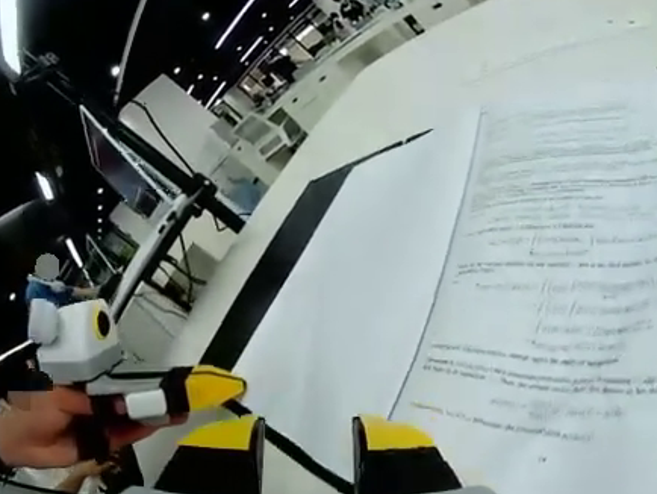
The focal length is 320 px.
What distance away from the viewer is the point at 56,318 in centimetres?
18.9

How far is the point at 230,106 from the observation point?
16.156 feet

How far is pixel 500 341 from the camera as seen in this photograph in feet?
0.390

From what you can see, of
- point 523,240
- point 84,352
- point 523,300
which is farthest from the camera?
point 84,352

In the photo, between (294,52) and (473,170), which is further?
(294,52)

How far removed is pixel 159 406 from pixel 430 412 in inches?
7.60

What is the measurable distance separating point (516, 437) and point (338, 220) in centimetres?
26.7

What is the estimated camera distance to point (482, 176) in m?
0.200

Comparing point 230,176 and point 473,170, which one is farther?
point 230,176

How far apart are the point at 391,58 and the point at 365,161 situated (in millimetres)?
610

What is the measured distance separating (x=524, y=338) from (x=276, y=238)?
1.179 ft

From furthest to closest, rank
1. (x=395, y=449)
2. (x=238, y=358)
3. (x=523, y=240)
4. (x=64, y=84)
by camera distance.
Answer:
(x=64, y=84), (x=238, y=358), (x=523, y=240), (x=395, y=449)

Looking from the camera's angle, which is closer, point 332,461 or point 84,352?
point 332,461

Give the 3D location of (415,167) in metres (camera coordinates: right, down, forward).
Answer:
(0.079, -0.073, 0.279)

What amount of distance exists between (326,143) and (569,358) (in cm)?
56.9

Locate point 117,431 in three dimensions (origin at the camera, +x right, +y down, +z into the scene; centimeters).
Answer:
(-17.8, 15.3, 19.4)

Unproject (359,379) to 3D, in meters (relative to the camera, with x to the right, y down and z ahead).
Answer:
(0.018, 0.071, 0.163)

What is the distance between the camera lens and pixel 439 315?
15.3 centimetres

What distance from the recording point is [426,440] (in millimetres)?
85

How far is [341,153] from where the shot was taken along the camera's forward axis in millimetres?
481

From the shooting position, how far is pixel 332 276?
26.2 cm

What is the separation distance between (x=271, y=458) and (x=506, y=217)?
8.09 inches

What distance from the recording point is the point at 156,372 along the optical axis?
23.4 cm
